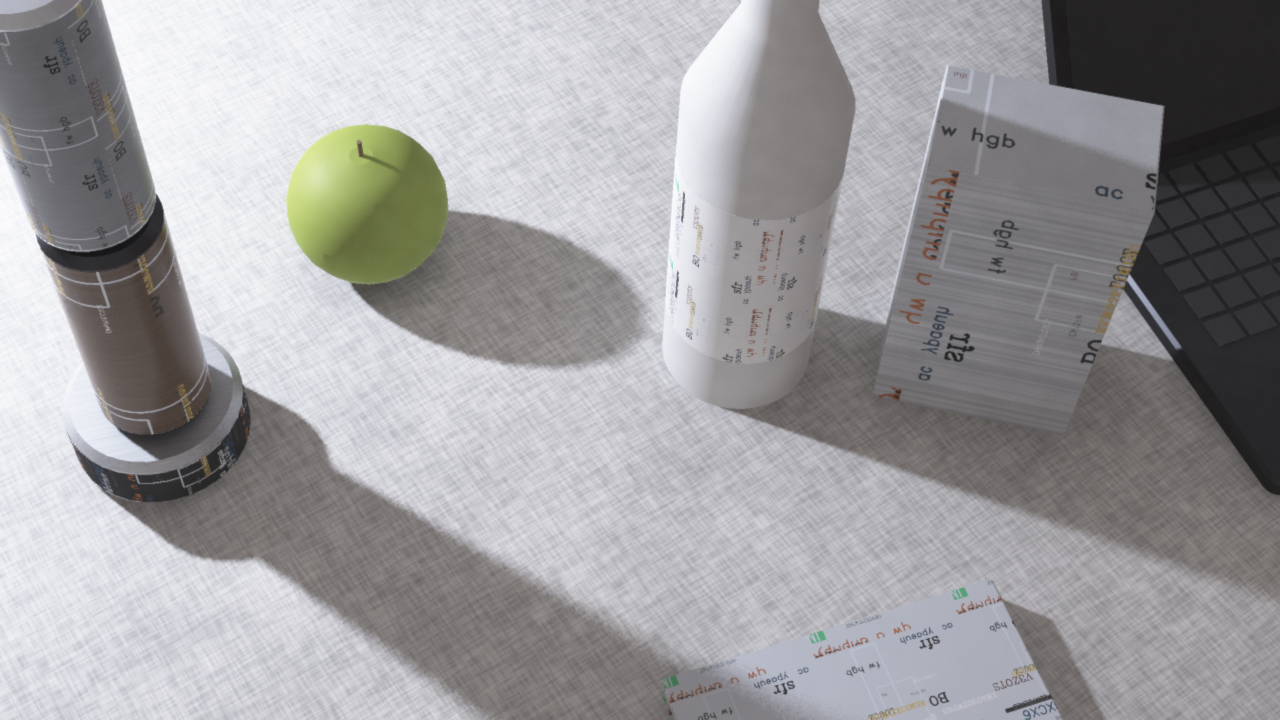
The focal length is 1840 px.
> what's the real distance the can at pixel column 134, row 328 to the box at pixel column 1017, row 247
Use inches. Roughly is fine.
15 inches.
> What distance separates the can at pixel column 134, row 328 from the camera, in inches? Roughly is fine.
31 inches.
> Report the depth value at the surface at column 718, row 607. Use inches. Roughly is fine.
34 inches.
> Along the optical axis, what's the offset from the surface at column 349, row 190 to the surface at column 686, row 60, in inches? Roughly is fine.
6 inches.
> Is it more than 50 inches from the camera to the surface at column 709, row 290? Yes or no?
No.
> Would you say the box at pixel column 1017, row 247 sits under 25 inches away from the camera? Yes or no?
No.
